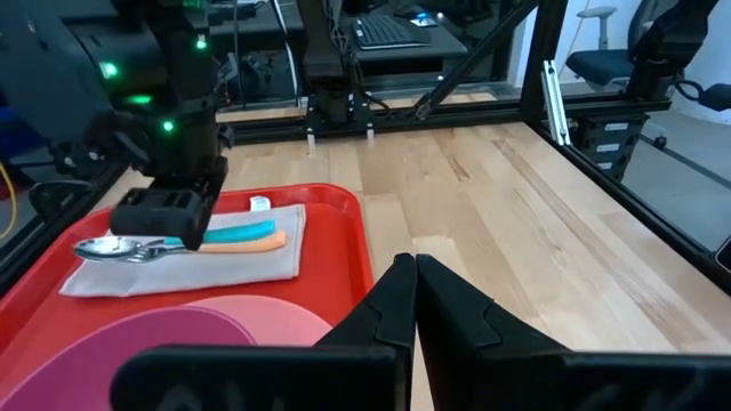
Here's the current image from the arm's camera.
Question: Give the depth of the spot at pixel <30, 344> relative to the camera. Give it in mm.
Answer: 328 mm

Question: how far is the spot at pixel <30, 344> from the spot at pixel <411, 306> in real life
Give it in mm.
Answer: 415 mm

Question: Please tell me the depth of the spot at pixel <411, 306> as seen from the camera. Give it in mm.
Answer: 73 mm

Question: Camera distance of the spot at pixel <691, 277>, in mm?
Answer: 369 mm

